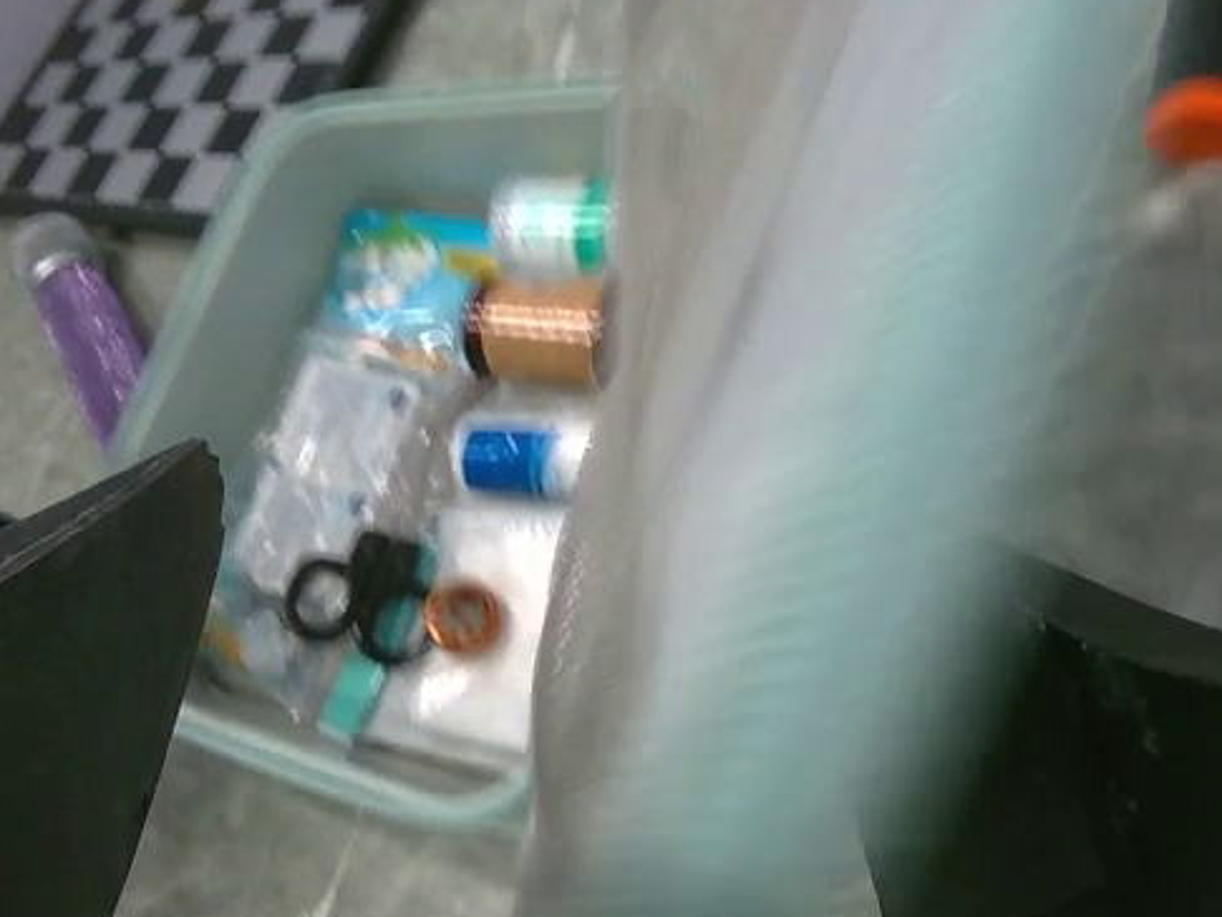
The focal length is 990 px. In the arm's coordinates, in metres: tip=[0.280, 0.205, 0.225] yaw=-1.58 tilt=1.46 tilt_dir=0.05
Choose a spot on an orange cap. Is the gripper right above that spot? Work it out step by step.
Orange cap: pixel (1203, 117)
Spot straight below the gripper: (829, 732)
Error right in the image: about 0.156 m
Error up in the image: about 0.176 m
Image right, in the arm's axes = (cos(yaw), sin(yaw)) = (cos(-1.58), sin(-1.58)) = (-0.009, -1.000)
Image up, in the arm's axes = (-sin(yaw), cos(yaw)) = (1.000, -0.009)
Move = error right * image right + error up * image up = 0.156 * (-0.009, -1.000) + 0.176 * (1.000, -0.009) = (0.175, -0.158) m
New position = tip + move = (0.280, 0.205) + (0.175, -0.158) = (0.455, 0.047) m
Distance to move = sqrt(0.175^2 + (-0.158)^2) = 0.236 m
Lined up (within 0.02 m)? 0.236 >= 0.02, so no
